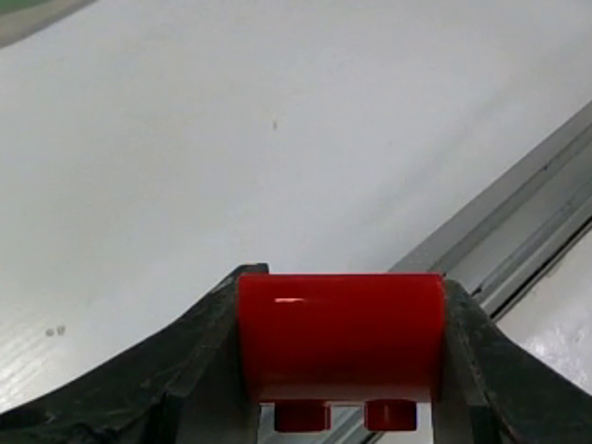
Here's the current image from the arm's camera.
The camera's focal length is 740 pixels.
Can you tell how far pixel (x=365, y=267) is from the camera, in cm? Around 43.1cm.
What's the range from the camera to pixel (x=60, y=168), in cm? The depth is 39.9cm.
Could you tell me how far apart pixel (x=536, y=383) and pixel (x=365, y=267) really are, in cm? 34.6cm or so.
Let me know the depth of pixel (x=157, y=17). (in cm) I'd say 43.4cm.
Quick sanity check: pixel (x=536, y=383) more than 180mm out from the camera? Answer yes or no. no
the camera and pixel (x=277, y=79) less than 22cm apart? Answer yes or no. no
